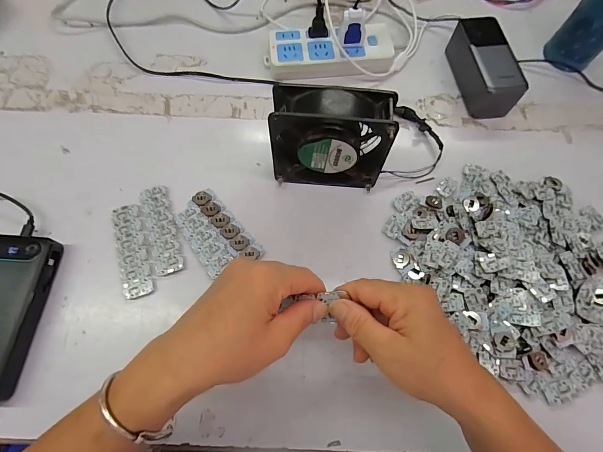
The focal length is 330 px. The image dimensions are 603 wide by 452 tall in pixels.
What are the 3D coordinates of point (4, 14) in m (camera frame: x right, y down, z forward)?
(-0.461, -0.329, 0.519)

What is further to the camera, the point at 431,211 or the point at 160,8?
the point at 160,8

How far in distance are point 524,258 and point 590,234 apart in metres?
0.100

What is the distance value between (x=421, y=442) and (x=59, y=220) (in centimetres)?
44.8

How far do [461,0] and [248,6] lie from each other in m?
0.333

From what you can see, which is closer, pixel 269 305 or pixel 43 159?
pixel 269 305

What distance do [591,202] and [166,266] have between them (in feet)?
1.624

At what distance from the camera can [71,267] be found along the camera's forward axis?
1.210 ft

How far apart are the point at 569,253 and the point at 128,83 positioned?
58.7 centimetres

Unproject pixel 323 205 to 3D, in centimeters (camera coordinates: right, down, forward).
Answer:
(2.7, -2.5, 39.8)

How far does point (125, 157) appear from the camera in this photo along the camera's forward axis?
16.69 inches

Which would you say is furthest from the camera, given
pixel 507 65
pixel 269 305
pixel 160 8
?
pixel 160 8

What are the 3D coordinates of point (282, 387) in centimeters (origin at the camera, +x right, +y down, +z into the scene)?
(-1.9, 15.7, 32.4)

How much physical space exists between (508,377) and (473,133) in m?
0.293

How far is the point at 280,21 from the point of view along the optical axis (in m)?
0.508

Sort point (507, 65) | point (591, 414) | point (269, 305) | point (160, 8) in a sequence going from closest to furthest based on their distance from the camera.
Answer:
point (269, 305), point (591, 414), point (507, 65), point (160, 8)

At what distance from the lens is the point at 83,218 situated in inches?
15.17

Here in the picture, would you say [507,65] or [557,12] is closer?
[507,65]

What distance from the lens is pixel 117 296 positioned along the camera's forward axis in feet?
1.153

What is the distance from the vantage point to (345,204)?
0.398m

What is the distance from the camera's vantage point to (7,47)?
492 mm

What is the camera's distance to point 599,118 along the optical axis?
446 mm

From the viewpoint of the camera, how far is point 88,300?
1.164 ft
